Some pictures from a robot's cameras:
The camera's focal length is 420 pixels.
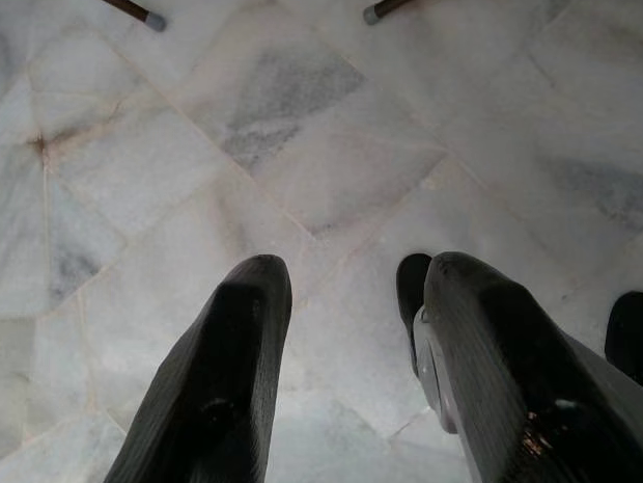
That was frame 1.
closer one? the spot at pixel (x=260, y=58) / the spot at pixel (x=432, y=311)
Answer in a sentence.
Comparing the spot at pixel (x=260, y=58) and the spot at pixel (x=432, y=311), the smaller distance from the camera belongs to the spot at pixel (x=432, y=311).
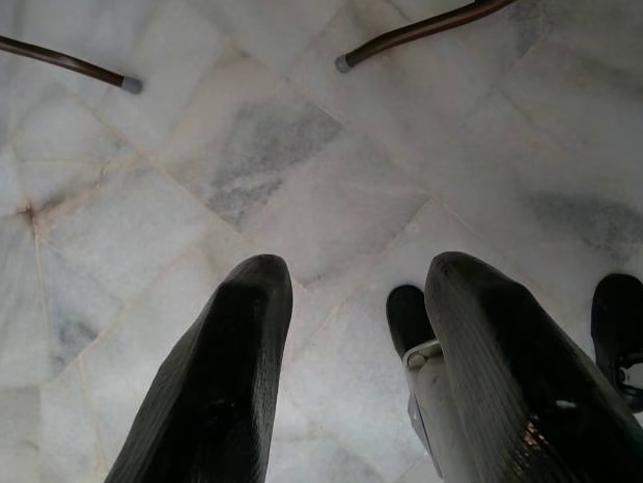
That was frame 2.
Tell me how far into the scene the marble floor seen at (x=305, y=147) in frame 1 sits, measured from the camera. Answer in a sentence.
The distance from the camera to the marble floor seen at (x=305, y=147) in frame 1 is 71.0 centimetres.
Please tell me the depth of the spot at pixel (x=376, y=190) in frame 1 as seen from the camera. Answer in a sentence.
From the lens, the spot at pixel (x=376, y=190) in frame 1 is about 68.7 centimetres away.
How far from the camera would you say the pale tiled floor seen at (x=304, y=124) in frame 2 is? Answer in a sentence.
The distance from the camera to the pale tiled floor seen at (x=304, y=124) in frame 2 comes out to 72.3 centimetres.
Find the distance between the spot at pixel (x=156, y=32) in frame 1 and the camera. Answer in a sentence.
The depth of the spot at pixel (x=156, y=32) in frame 1 is 77.6 centimetres.
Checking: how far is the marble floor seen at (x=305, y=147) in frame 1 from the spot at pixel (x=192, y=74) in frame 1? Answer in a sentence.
The vector from the marble floor seen at (x=305, y=147) in frame 1 to the spot at pixel (x=192, y=74) in frame 1 has a length of 25.1 centimetres.
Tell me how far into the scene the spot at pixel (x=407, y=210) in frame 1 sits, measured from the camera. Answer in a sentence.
The camera is separated from the spot at pixel (x=407, y=210) in frame 1 by 67.7 centimetres.
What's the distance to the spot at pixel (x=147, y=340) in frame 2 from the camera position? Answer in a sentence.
The image puts the spot at pixel (x=147, y=340) in frame 2 at a depth of 75.1 centimetres.
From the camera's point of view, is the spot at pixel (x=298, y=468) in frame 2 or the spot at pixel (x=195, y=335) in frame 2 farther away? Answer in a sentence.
Of the spot at pixel (x=195, y=335) in frame 2 and the spot at pixel (x=298, y=468) in frame 2, the one with the larger depth is the spot at pixel (x=298, y=468) in frame 2.
